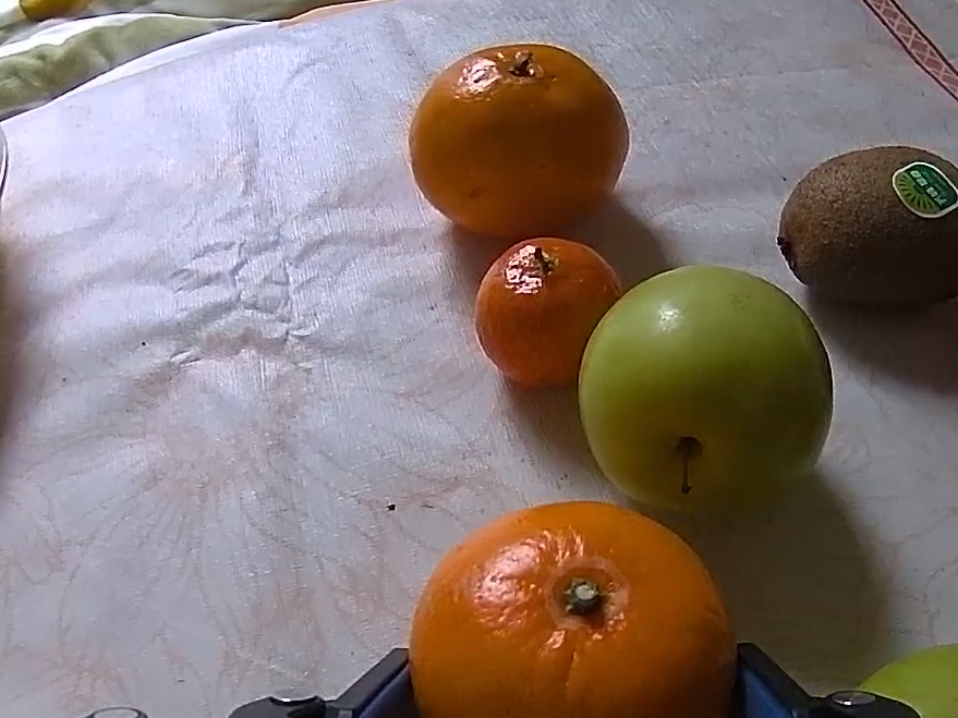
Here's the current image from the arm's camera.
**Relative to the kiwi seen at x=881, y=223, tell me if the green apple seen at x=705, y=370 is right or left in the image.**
left

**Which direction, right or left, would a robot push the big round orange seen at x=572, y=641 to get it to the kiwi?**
right

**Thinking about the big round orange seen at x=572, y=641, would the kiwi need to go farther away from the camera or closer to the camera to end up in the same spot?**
closer

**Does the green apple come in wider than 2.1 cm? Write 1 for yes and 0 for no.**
1

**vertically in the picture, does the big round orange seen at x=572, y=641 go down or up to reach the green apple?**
up

